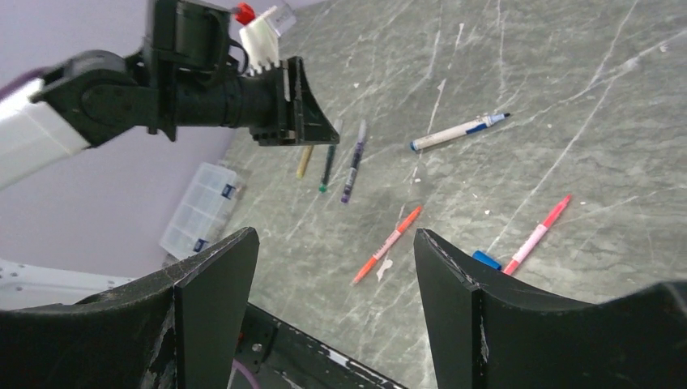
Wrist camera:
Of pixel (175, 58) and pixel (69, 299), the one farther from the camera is pixel (69, 299).
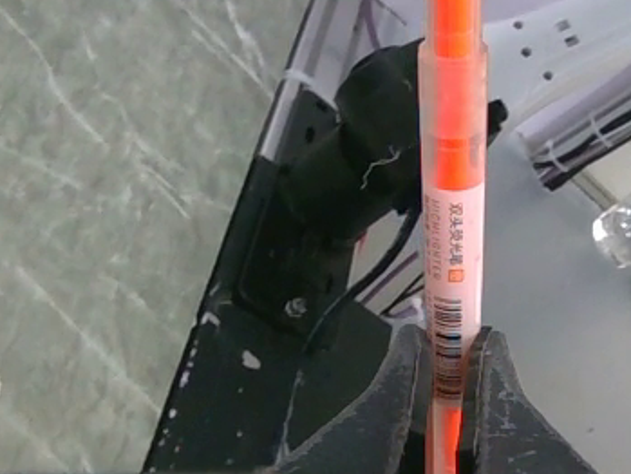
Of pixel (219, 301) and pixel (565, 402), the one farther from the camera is pixel (565, 402).
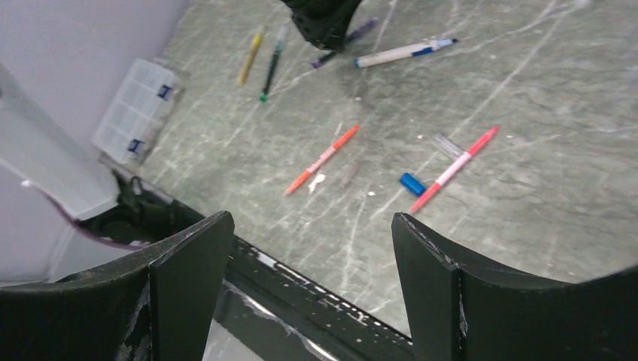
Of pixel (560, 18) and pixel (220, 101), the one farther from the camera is pixel (220, 101).
